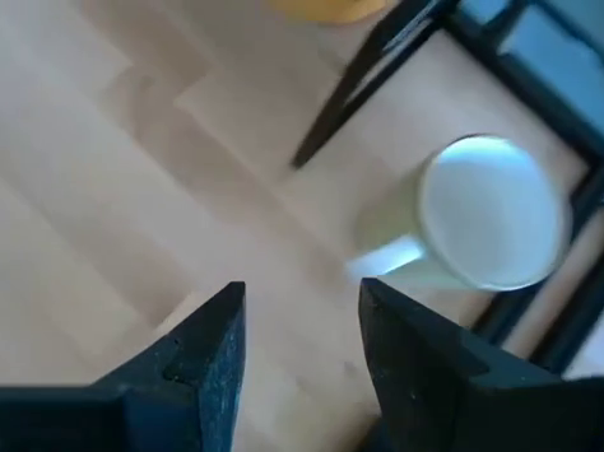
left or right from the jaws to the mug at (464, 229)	Right.
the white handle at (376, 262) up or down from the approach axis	Down.
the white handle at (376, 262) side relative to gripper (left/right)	Right.
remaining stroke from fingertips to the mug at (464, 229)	12 centimetres.
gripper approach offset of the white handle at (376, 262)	13 centimetres.
